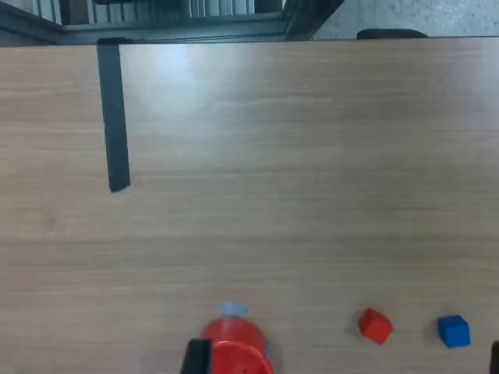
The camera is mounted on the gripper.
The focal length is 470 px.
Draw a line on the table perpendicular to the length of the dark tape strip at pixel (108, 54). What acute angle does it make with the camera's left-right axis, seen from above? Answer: 4 deg
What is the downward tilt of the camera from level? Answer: 80 deg
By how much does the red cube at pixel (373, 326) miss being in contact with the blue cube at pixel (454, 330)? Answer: 6.0 cm
